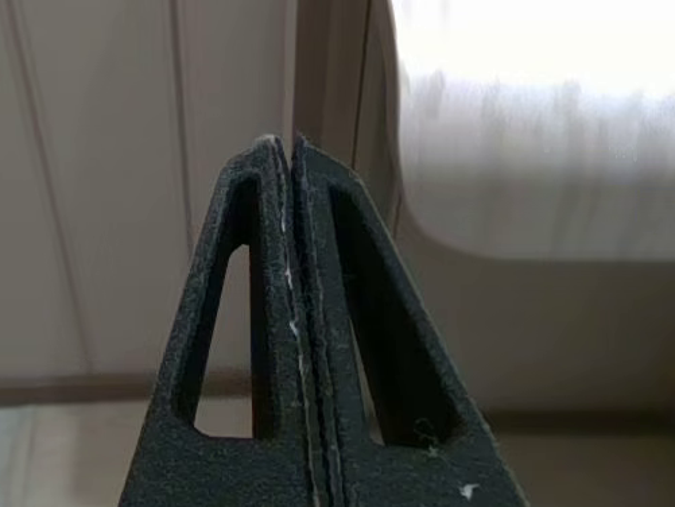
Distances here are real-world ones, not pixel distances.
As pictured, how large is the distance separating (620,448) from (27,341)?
0.707 m

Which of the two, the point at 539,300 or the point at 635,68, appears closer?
the point at 635,68

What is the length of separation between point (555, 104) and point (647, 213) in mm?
48

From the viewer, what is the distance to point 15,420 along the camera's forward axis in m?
1.053

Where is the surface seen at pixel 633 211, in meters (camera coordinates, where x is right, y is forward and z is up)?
(0.088, 0.278, 0.013)

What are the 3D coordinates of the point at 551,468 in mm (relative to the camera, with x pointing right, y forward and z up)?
(244, 1077, -249)

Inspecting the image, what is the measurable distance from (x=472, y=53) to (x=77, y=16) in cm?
47.6

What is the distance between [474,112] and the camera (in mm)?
254

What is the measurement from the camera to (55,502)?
3.263 feet

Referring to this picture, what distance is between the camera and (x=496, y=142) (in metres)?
0.257

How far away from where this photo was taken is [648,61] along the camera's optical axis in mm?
261

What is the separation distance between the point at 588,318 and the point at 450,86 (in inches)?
30.16

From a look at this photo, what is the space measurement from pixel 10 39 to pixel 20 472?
57.2 cm

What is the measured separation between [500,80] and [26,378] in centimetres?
92.2

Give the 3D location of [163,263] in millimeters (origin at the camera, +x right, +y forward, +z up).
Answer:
(-182, 898, -10)

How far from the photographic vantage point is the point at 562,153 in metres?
0.261

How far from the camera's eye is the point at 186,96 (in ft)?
2.374

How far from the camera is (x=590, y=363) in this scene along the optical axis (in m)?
1.047

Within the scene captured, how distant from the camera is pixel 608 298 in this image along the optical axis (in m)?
0.951
